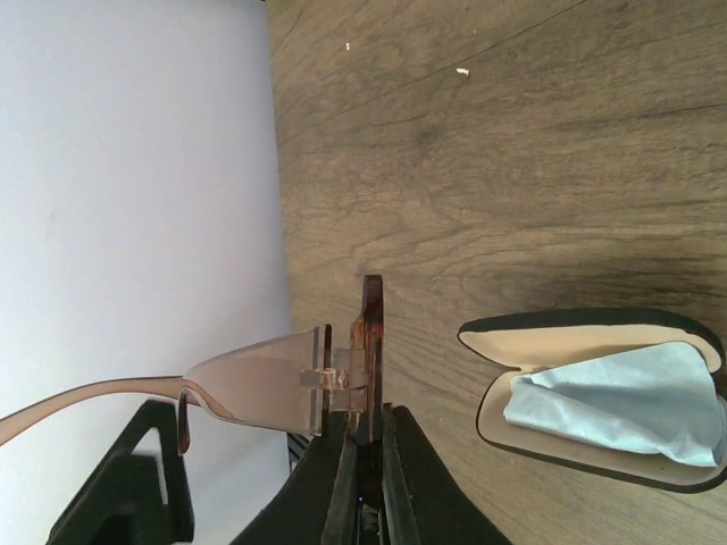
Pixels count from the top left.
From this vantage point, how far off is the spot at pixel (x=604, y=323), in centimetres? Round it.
23 cm or so.
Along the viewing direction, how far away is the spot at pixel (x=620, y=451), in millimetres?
It's about 244 mm away.
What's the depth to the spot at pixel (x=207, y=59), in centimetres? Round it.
It's 67 cm away.
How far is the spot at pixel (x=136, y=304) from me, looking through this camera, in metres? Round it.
0.64 m, roughly.
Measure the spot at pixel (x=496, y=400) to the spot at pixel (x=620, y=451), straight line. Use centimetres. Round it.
Straight line: 10 cm.
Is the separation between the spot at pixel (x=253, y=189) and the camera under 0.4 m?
Nope
